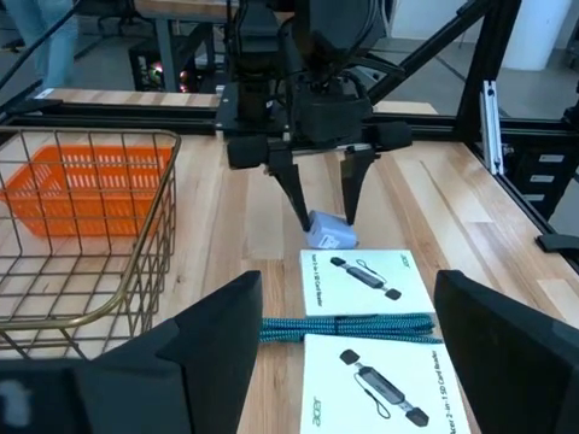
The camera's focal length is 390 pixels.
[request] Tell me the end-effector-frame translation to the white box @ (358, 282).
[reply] 2.8 centimeters right; 12.5 centimeters down; 23.2 centimeters forward
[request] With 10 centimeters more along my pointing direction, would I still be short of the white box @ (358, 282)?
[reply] yep
